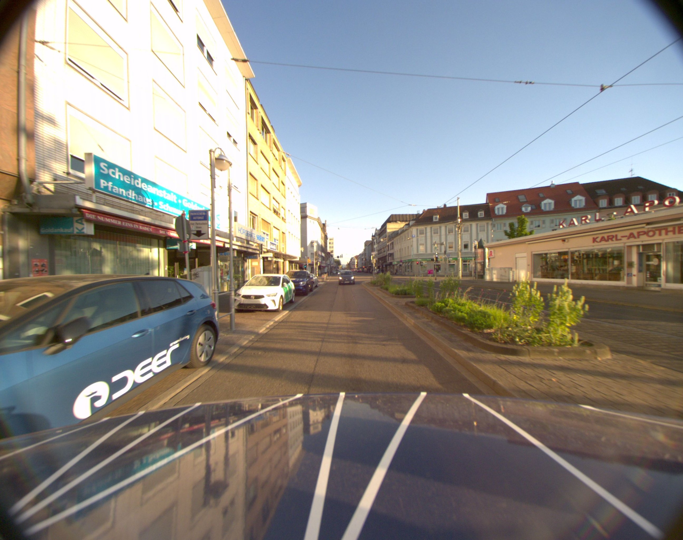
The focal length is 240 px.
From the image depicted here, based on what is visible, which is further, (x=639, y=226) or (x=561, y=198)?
(x=561, y=198)

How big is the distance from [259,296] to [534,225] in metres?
53.5

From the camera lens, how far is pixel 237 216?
1724cm

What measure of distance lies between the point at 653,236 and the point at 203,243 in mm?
20231

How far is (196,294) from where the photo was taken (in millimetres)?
4236

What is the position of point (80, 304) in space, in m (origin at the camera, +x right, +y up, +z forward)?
(-2.60, -0.32, 2.37)

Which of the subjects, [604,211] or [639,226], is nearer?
[639,226]

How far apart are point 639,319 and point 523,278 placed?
15.8 m

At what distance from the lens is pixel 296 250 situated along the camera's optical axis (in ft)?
124

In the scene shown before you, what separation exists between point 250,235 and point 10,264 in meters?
10.4

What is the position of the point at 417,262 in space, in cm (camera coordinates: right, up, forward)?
(1655, 231, 5330)

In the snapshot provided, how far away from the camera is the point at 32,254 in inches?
223

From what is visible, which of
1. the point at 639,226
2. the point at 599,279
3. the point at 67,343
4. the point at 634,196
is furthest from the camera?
the point at 634,196

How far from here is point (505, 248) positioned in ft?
76.8

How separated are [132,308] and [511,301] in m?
6.72

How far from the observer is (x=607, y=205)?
40.8 metres

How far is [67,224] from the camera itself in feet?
18.6

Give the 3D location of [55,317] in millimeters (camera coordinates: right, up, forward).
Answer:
(-2508, -394, 2096)

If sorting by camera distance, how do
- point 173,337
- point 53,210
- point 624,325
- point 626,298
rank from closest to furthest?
point 173,337
point 53,210
point 624,325
point 626,298

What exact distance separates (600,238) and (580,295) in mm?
4731

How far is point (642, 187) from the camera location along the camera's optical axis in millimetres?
41344

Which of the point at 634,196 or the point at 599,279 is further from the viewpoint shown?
the point at 634,196

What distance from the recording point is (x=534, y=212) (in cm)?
4441
